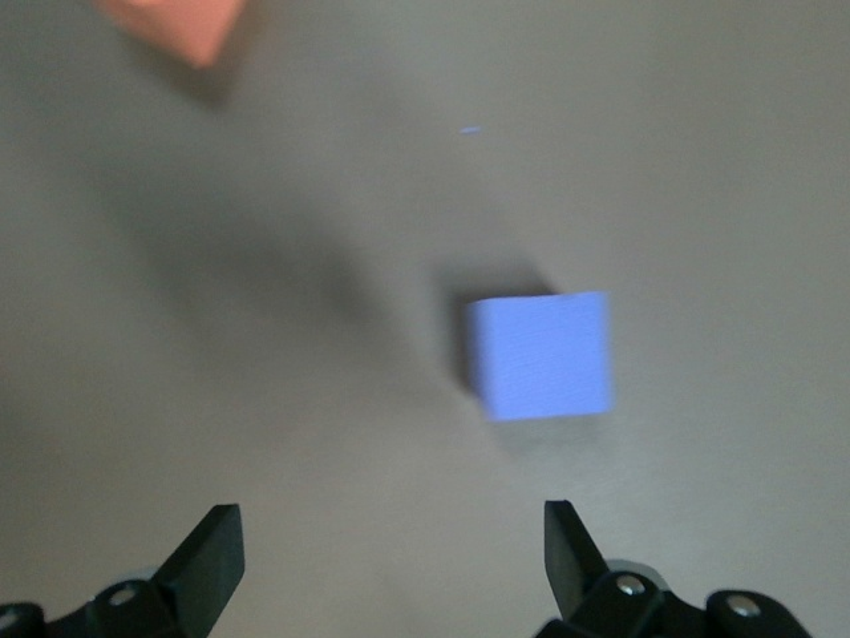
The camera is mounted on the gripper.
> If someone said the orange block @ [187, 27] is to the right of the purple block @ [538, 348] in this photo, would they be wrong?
Yes.
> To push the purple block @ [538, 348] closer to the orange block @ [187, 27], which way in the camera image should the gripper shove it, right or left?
Left.
